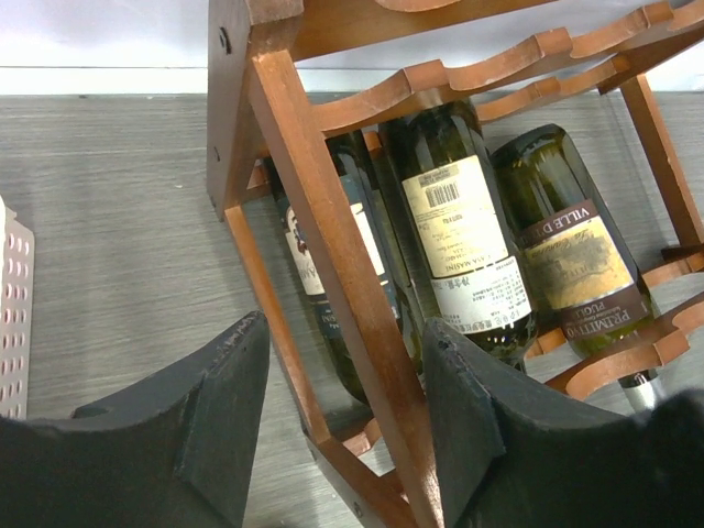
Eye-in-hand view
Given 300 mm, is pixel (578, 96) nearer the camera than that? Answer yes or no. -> no
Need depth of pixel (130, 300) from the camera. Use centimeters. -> 34.5 cm
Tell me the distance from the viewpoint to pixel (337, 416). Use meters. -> 0.379 m
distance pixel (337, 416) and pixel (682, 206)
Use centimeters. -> 39.3 cm
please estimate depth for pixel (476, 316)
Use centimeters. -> 35.0 cm
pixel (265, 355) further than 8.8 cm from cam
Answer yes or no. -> yes
